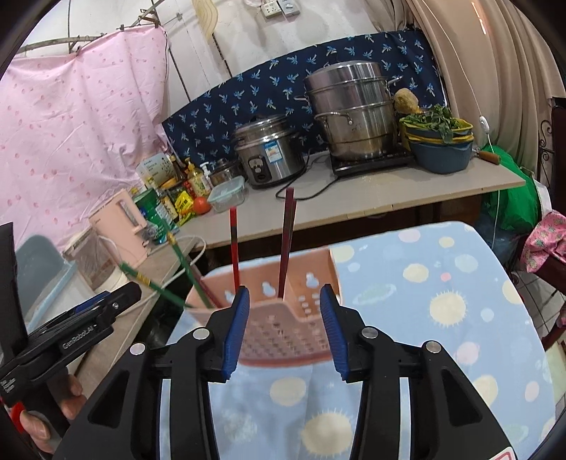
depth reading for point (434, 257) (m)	0.333
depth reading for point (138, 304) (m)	0.427
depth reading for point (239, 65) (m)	0.861
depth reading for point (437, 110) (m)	0.402
